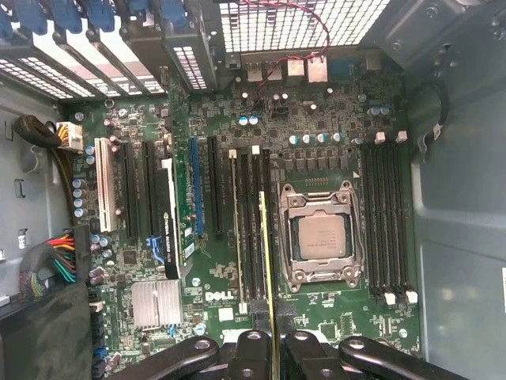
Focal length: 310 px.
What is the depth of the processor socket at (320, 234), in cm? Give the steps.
Physical size ≈ 8.2 cm
Endpoints: (317, 193), (324, 281)
Size in the image = √((324 − 317)² + (281 − 193)²) = 88 px
Distance = focal length × physical size ÷ size in the image = 310 × 8.2 ÷ 88 = 28.9 cm
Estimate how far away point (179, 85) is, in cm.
25.0
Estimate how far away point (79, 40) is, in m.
0.191
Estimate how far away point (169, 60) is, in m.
0.220
